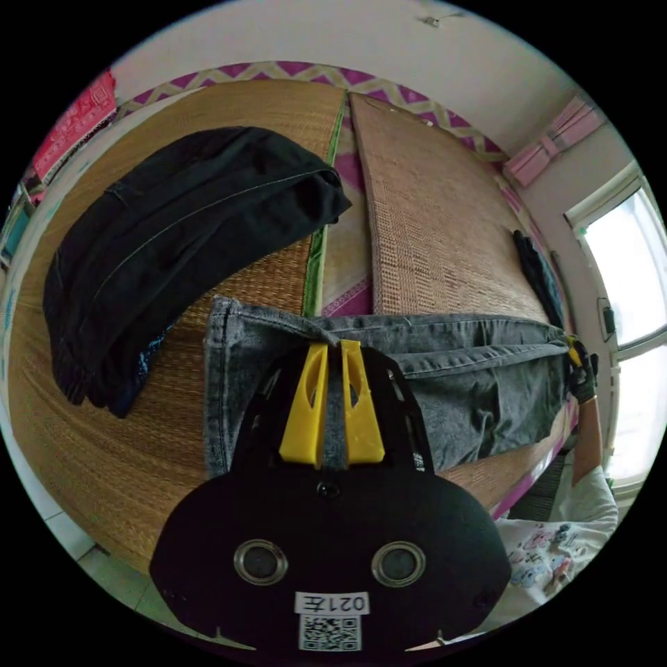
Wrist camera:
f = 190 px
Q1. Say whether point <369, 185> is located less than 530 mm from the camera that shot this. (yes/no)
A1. yes

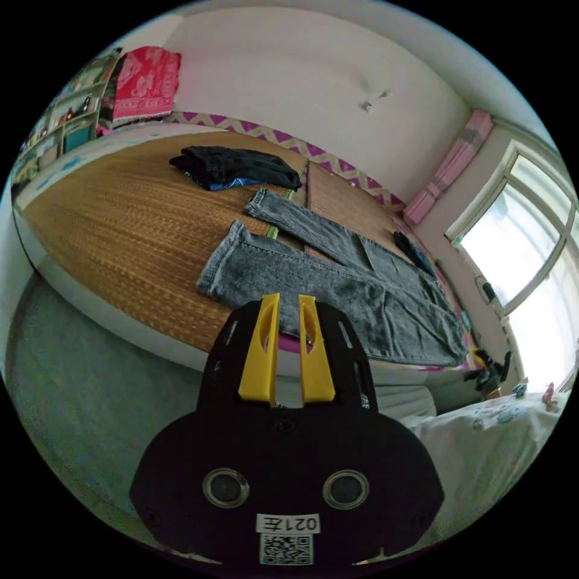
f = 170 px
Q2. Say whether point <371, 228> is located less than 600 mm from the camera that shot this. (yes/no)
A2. no

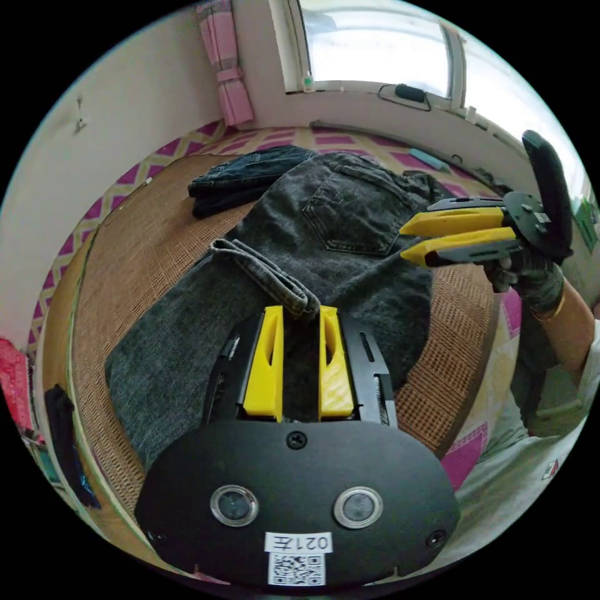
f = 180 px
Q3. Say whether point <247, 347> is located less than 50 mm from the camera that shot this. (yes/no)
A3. no

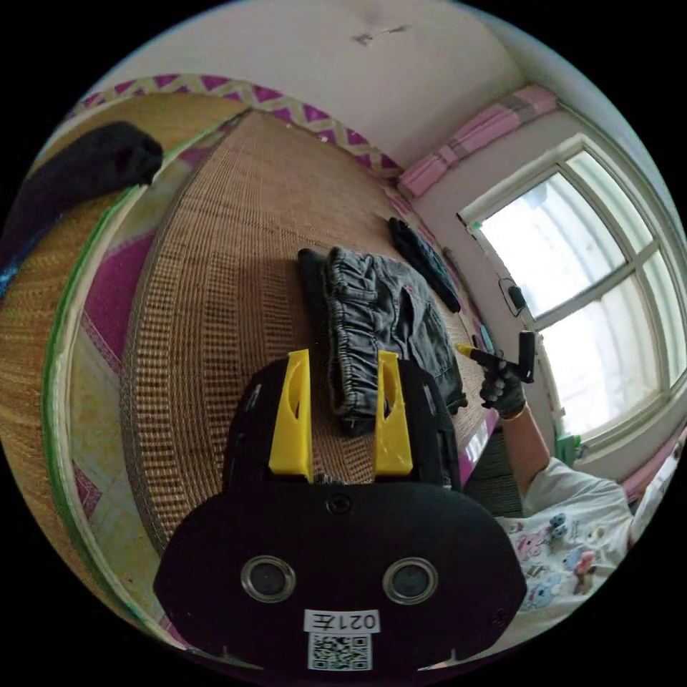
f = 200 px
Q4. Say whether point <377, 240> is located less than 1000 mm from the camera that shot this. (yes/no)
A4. yes

